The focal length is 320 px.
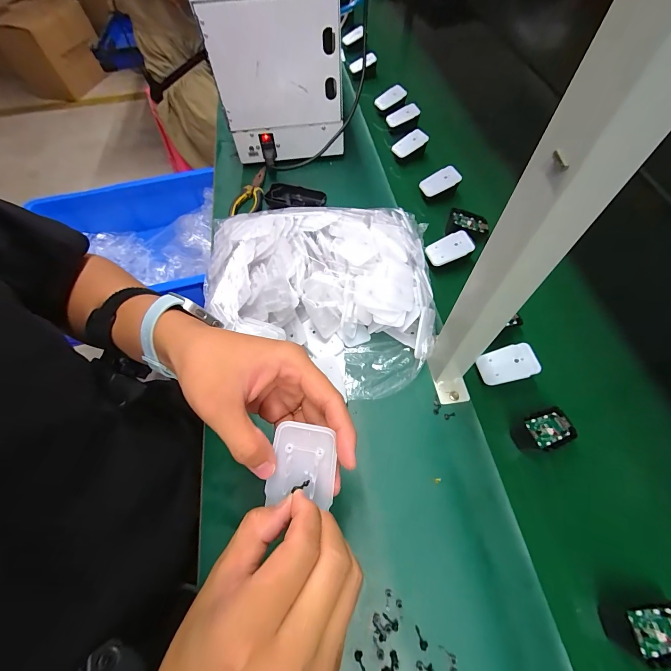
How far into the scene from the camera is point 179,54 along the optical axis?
1192mm

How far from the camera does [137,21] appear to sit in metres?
1.16

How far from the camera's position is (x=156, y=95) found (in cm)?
131.6

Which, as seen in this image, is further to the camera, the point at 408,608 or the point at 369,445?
the point at 369,445

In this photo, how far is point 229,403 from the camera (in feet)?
0.66

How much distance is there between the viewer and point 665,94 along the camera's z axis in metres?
0.14

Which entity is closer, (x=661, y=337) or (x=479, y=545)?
(x=479, y=545)

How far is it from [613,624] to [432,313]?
1.165 feet

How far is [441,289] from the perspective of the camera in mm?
524

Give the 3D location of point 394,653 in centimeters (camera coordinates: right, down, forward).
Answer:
(5.5, 30.0, 30.4)

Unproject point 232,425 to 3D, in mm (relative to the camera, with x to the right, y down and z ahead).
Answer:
(-63, 55, 196)

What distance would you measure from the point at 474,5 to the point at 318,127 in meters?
1.07

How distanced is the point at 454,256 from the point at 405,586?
43.7 cm

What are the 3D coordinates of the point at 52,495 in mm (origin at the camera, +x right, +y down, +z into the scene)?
(-207, 117, 235)

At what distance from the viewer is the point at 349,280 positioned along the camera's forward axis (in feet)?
1.34

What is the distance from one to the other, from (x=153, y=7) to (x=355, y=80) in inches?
34.00

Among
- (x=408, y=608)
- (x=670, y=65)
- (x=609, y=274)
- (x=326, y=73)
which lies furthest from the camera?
(x=609, y=274)

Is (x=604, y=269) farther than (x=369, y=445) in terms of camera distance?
Yes

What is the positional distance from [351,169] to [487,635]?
2.457 feet

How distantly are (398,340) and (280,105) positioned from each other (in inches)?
19.38

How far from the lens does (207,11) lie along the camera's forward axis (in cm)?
47.4

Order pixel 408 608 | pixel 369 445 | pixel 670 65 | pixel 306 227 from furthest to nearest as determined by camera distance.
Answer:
pixel 306 227 → pixel 369 445 → pixel 408 608 → pixel 670 65

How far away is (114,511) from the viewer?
278 millimetres
